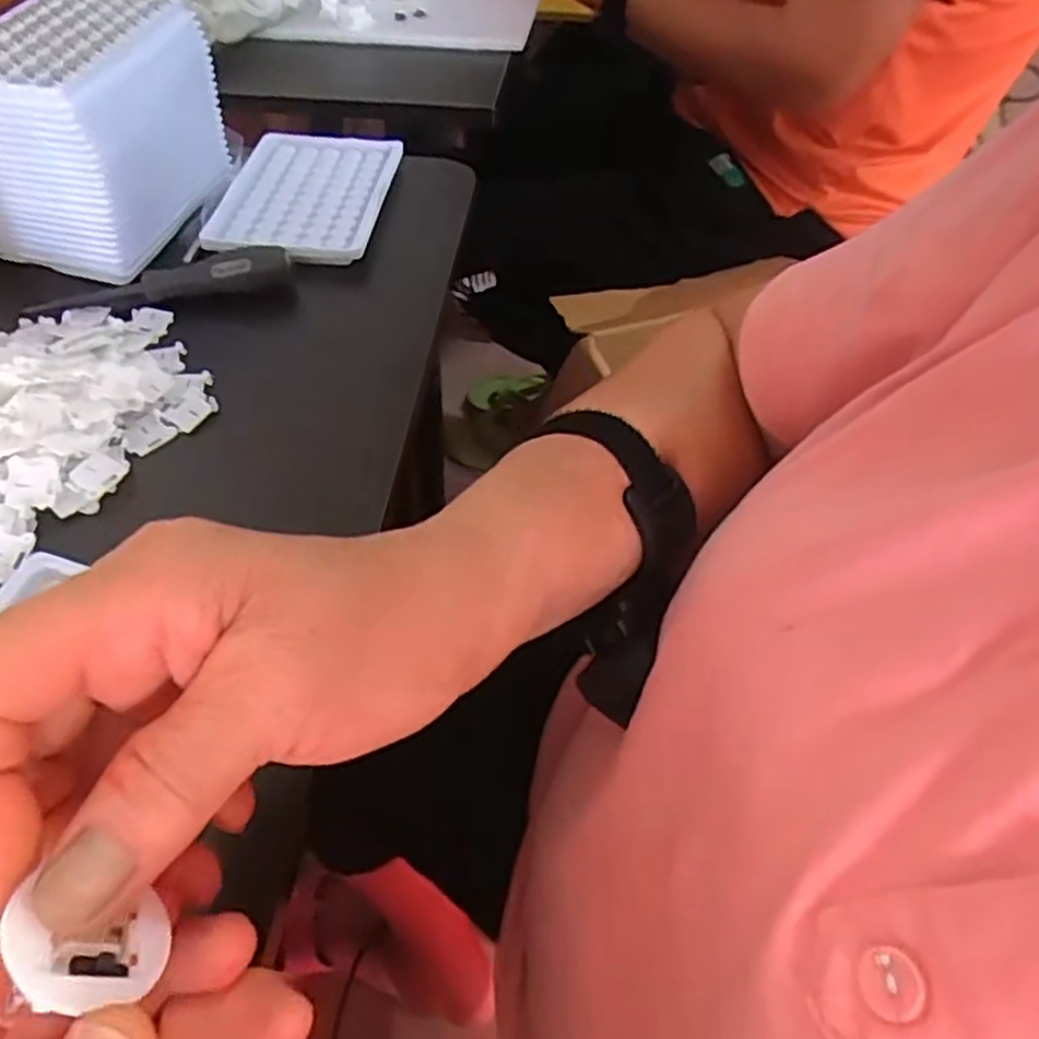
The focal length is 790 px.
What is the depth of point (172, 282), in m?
0.424
